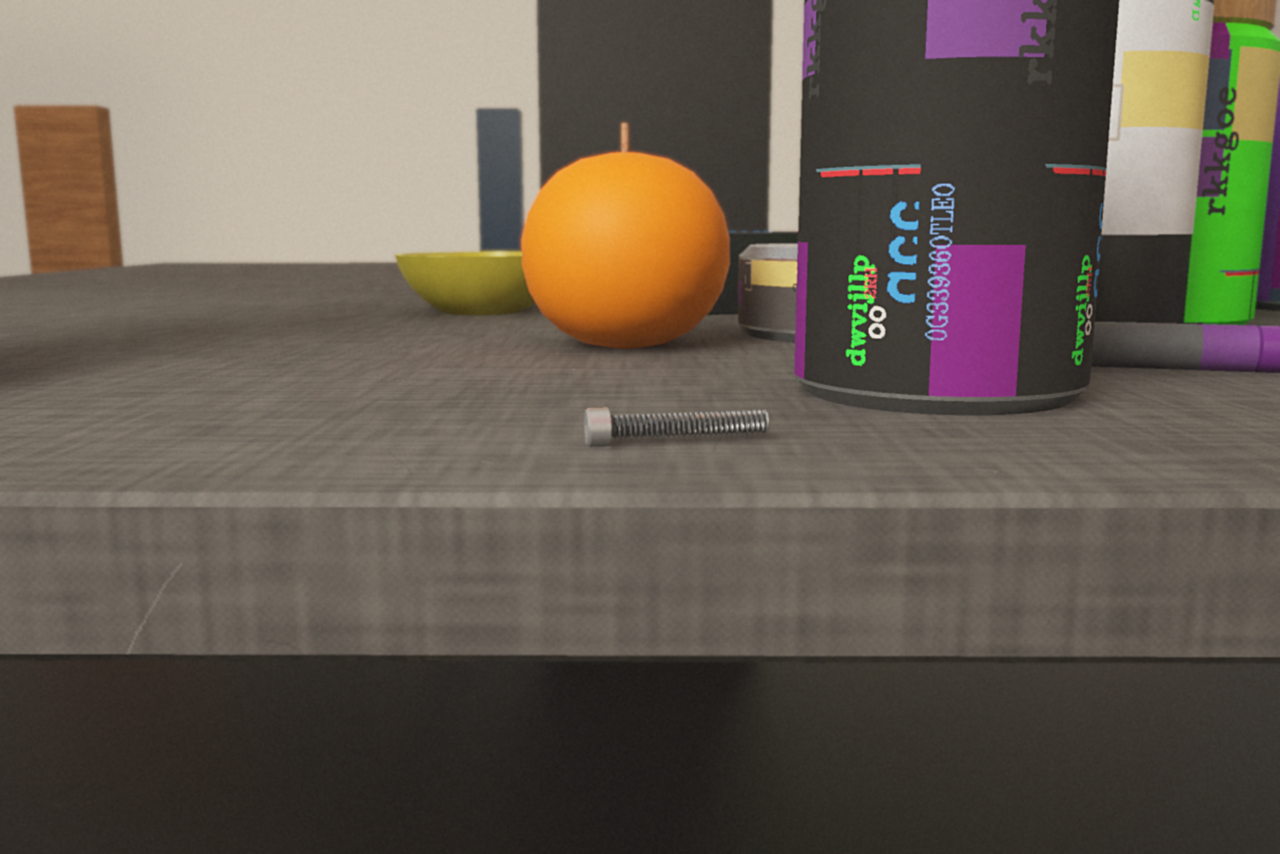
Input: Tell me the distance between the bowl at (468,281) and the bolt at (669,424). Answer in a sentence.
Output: I'd say 12 in.
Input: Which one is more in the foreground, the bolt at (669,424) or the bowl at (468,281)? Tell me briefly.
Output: The bolt, it seems.
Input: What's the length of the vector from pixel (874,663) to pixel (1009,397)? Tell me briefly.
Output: ~76 in
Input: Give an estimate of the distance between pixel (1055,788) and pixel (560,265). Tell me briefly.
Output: 61 in
